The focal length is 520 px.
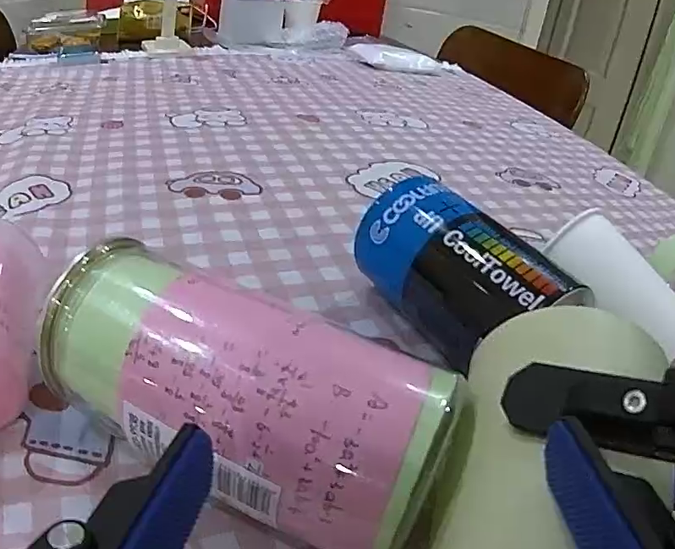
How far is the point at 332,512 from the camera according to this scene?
0.13 m

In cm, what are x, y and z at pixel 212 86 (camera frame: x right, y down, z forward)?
(-15.2, -22.6, 59.0)

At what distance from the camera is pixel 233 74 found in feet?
2.13

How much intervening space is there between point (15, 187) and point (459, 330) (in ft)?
1.07

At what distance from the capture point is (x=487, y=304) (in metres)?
0.21

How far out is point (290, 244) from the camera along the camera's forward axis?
0.32 m

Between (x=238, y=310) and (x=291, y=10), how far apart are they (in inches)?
35.19

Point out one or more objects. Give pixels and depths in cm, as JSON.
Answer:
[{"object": "pink canister", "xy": [255, 394], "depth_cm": 13.6}]

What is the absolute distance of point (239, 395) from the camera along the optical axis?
0.14 metres

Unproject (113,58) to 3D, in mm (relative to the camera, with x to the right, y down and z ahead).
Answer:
(-334, -318, 676)

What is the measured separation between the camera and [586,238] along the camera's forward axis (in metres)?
0.24

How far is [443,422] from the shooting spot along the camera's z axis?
0.429 ft

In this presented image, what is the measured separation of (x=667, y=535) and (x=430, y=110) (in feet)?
2.04

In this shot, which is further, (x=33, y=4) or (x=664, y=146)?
(x=664, y=146)

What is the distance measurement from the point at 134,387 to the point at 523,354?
117 mm

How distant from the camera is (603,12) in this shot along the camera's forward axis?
1951mm

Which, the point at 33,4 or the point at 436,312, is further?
the point at 33,4

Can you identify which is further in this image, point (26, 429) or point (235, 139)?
point (235, 139)
